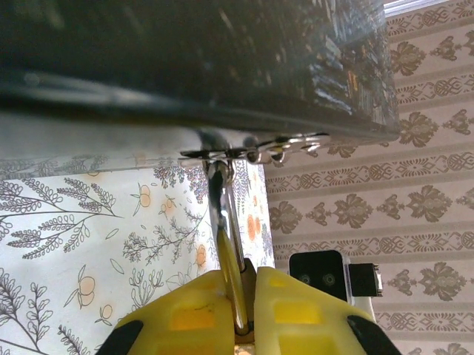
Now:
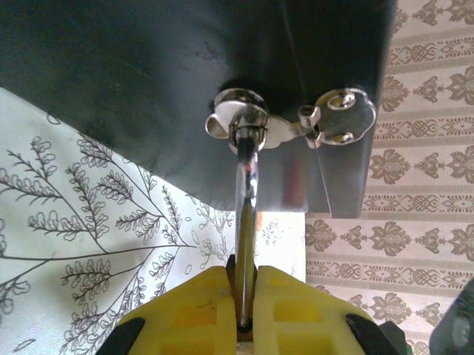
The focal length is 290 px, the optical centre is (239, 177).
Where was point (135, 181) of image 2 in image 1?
[14, 341]
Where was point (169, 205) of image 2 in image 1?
[69, 344]
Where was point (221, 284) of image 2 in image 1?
on the gripper
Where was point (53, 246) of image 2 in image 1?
out of view
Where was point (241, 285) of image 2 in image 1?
moved
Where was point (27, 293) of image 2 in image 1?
out of view
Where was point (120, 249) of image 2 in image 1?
out of view
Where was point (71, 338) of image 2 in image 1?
out of view
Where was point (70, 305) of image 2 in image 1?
out of view
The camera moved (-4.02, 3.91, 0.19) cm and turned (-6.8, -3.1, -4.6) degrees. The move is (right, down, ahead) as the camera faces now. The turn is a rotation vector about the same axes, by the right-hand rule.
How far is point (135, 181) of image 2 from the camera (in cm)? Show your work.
Match in image 1: (14, 341)
Lens distortion: small
Without the rotation = (14, 341) rotated by (6.8, 3.1, 4.6) degrees = (39, 277)
Shift in x = 39 - 135 = -96 px
Pixels from centre = 39 - 239 = -200 px
Depth = (focal length * move right - pixels from centre * move ahead) / shift = (290 * (-4.02) - (-200) * 0.19) / (-96) = (-1165.8 - (-38)) / (-96) = -1127.8 / (-96) = 11.7 cm
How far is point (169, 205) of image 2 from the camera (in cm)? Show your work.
Match in image 1: (69, 344)
Lens distortion: small
Without the rotation = (69, 344) rotated by (6.8, 3.1, 4.6) degrees = (88, 285)
Shift in x = 88 - 169 = -81 px
Pixels from centre = 88 - 239 = -151 px
Depth = (focal length * move right - pixels from centre * move ahead) / shift = (290 * (-4.02) - (-151) * 0.19) / (-81) = (-1165.8 - (-28.69)) / (-81) = -1137.11 / (-81) = 14.0 cm
